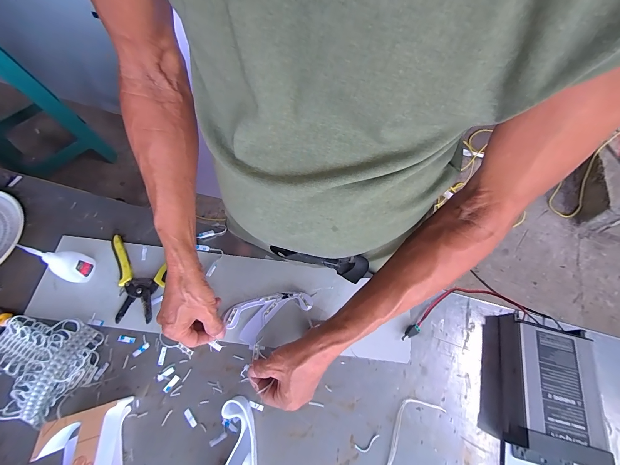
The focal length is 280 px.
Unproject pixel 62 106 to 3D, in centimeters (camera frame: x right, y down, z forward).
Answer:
(-119.2, -60.7, 134.4)

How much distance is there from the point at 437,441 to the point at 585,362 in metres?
0.242

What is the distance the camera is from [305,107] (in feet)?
0.743

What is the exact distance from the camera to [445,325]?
1.515 feet

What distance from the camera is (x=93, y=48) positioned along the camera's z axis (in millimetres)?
1537

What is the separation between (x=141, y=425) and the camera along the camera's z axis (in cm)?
39.1

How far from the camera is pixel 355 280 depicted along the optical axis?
0.394 meters

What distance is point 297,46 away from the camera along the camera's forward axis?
0.179 meters

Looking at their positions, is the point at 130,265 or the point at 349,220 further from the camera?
the point at 130,265

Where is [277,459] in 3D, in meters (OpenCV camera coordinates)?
(-0.044, 0.312, 0.382)

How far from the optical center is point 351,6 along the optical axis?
0.145 meters

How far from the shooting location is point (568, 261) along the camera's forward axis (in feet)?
4.443

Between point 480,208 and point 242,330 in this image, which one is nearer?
point 480,208

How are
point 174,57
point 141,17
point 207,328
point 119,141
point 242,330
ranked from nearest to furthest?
1. point 141,17
2. point 174,57
3. point 207,328
4. point 242,330
5. point 119,141

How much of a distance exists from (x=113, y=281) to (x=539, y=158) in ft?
1.895

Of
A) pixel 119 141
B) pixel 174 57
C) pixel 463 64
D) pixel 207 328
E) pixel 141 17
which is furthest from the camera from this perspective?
pixel 119 141

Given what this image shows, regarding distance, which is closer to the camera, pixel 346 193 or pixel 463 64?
pixel 463 64

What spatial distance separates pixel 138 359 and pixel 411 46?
50.9 cm

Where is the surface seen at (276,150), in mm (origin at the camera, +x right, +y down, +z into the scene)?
(-31, -76, 259)

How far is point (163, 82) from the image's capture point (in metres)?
0.328

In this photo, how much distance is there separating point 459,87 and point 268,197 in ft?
0.589

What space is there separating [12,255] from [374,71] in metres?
0.614

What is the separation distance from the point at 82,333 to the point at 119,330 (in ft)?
0.152
